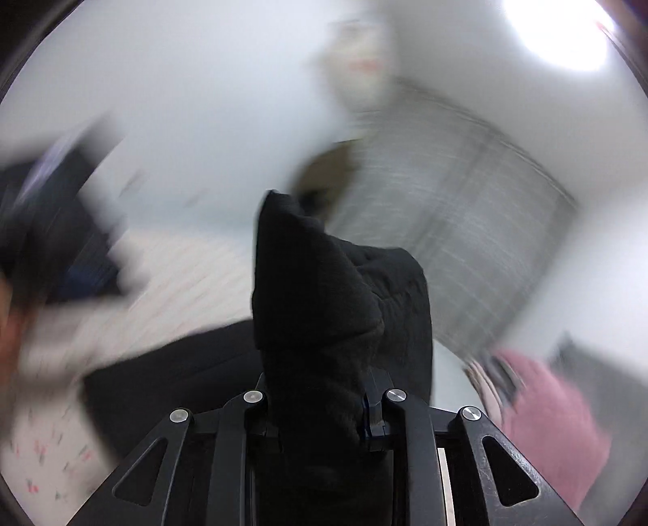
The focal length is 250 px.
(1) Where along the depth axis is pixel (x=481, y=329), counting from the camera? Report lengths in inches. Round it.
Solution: Estimated at 93 in.
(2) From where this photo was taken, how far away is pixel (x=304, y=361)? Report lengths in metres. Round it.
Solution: Close to 0.09 m.
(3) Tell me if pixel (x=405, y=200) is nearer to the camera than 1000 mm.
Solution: No.
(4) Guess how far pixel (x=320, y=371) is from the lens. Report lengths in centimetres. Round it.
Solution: Roughly 9 cm.
